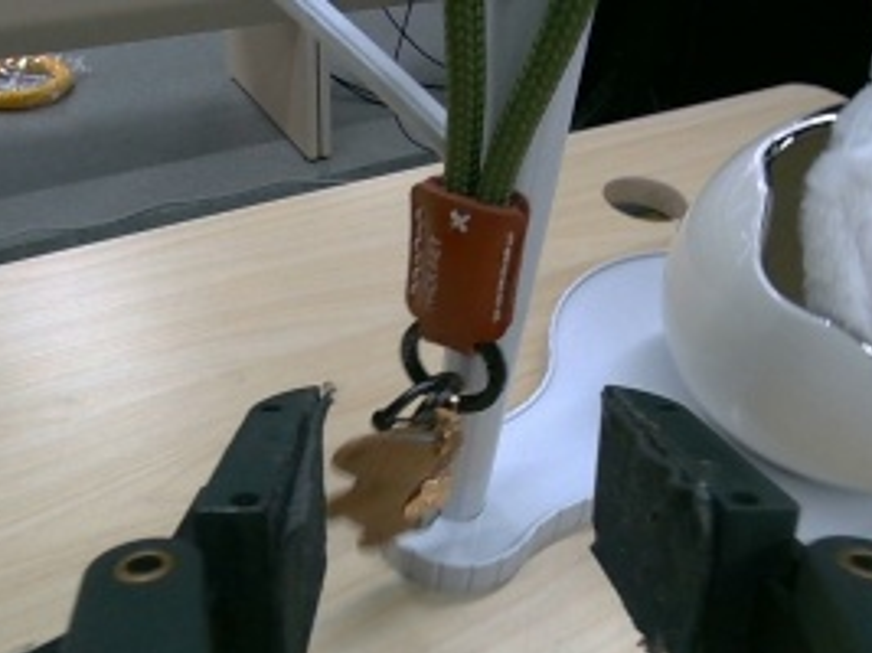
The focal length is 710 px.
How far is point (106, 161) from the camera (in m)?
1.63
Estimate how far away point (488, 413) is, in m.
0.20
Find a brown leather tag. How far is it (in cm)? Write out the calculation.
Location: (465, 233)
Edges: (411, 259), (517, 277)
Apparent size = √((517 − 411)² + (277 − 259)²) = 108 px
True size ≈ 2.2 cm
Distance from the camera = focal length × true size / apparent size = 710 × 2.2 / 108 = 14.5 cm
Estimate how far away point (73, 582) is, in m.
0.23
